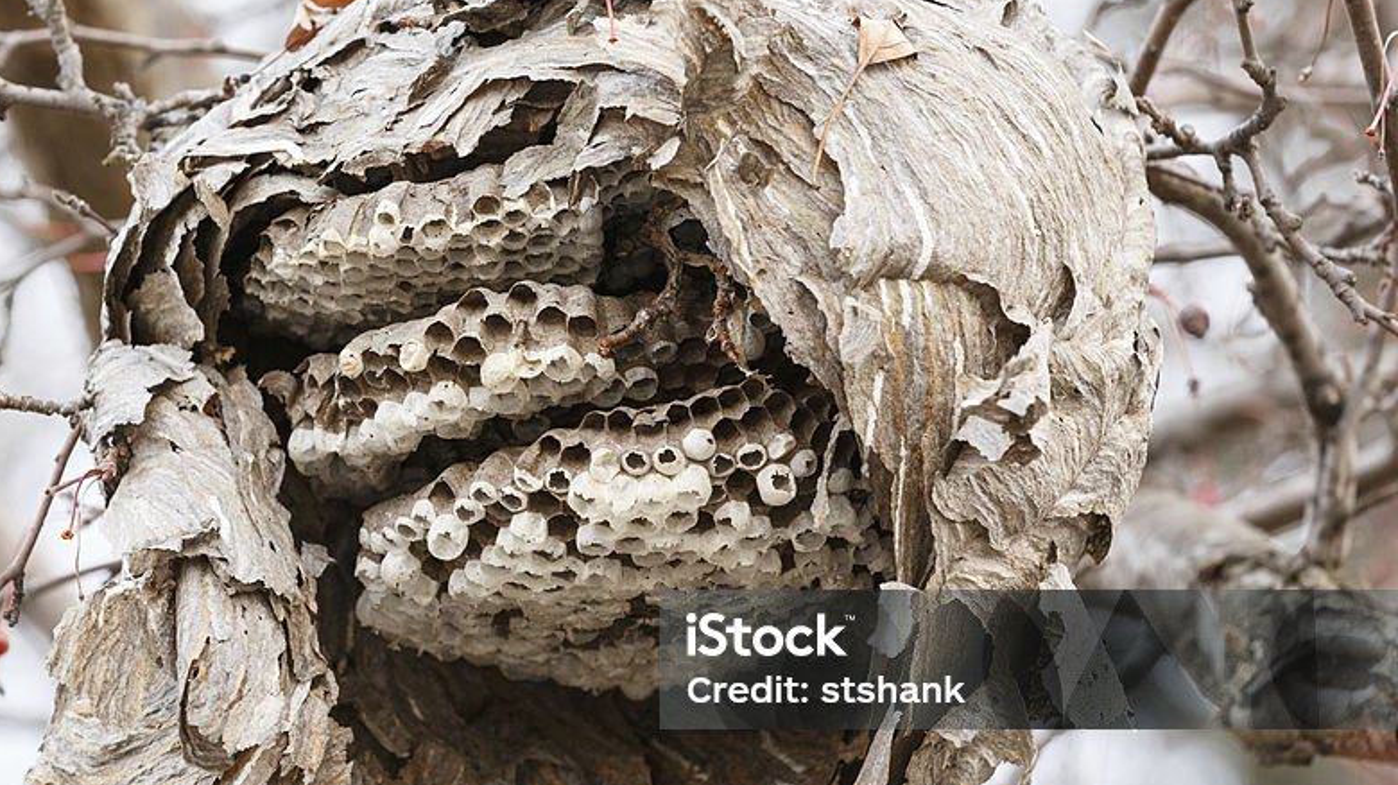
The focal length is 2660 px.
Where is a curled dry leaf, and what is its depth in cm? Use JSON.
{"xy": [868, 56], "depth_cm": 50.3}
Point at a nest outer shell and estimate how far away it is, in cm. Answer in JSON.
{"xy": [857, 289], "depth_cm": 48.6}
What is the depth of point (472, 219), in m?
0.52
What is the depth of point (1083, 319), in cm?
50.1
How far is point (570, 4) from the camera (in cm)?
53.4
